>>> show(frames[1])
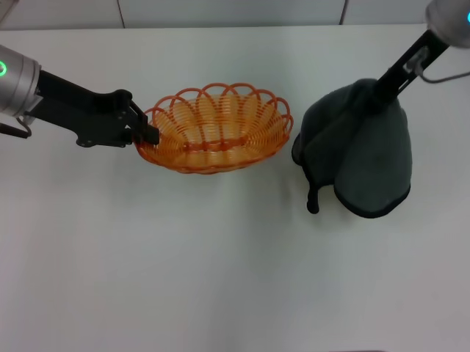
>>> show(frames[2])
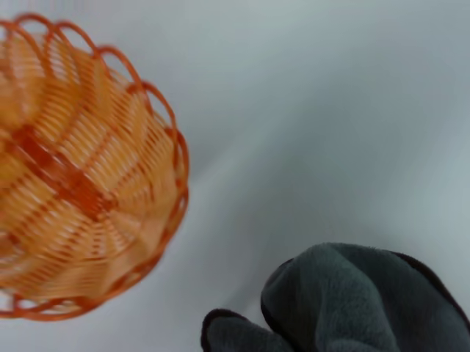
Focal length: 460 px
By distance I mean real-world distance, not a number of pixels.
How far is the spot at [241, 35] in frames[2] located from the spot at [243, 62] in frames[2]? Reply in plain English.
Straight line: 2.3 centimeters.

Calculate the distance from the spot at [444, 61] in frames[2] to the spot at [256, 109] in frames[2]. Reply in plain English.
Looks like 15.1 centimeters.

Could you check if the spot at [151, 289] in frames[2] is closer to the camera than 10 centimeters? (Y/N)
N

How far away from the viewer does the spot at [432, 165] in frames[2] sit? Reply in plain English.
About 35.5 centimeters.

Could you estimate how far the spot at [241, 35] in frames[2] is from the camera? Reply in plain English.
Around 37.3 centimeters.

